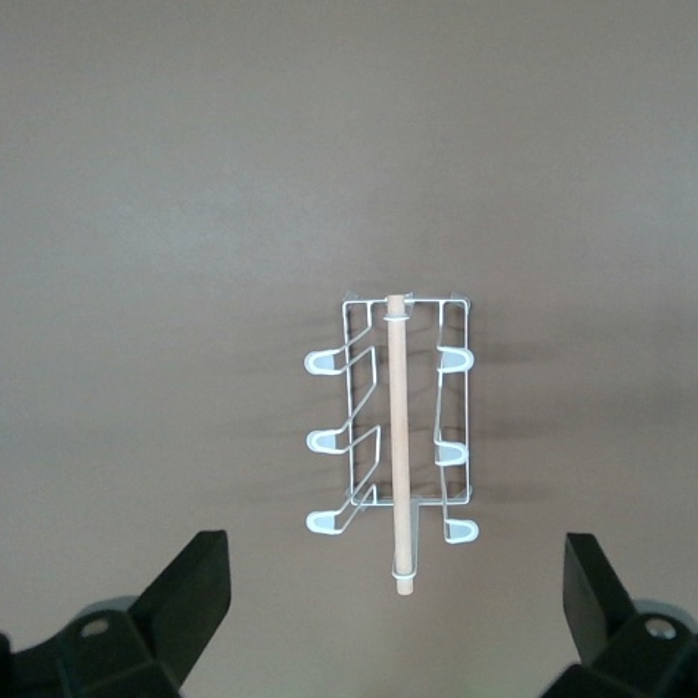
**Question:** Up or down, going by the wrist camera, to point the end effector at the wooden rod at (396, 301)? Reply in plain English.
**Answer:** Go up.

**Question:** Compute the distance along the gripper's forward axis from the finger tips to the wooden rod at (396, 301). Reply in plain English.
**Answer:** 28.0 centimetres more.

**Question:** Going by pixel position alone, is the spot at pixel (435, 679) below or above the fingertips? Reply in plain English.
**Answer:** In the photo, the spot at pixel (435, 679) is below the fingertips.

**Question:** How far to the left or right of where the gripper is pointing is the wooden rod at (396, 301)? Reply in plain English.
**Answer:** It comes to 1.8 centimetres to the left.

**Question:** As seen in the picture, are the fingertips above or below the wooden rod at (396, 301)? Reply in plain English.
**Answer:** The fingertips appear below the wooden rod at (396, 301) in the picture.

